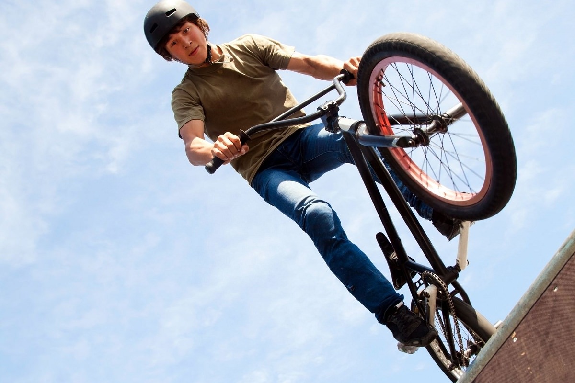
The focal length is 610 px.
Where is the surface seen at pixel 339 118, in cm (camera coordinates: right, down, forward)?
(34, -47, 395)

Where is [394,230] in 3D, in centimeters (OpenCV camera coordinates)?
(72, 26, 407)

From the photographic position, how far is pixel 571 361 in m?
2.35

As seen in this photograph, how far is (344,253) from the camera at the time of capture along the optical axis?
3.72 meters

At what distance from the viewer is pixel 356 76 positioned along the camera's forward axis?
4.05m

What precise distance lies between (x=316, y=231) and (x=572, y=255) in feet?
5.47

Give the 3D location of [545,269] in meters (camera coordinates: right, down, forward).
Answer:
(1.07, 0.33, 2.53)

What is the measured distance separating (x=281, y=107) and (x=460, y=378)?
7.93 feet

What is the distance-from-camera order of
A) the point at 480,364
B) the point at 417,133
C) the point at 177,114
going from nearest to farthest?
the point at 480,364 → the point at 417,133 → the point at 177,114

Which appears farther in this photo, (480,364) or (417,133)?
(417,133)

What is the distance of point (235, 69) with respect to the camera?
4621 mm

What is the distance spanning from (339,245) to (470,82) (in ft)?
4.16

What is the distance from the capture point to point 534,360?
2.53 meters

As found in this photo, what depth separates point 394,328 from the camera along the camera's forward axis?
3.61 metres

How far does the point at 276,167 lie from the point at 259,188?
0.65 ft

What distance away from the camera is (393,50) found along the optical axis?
3.40 metres

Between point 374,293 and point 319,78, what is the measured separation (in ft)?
5.69

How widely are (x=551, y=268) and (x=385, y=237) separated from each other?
1.71 m

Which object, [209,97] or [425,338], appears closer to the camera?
[425,338]

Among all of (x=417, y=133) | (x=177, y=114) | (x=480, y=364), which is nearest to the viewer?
(x=480, y=364)

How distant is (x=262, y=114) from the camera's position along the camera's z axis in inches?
180

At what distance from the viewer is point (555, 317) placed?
2.46 meters

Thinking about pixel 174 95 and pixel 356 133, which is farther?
pixel 174 95
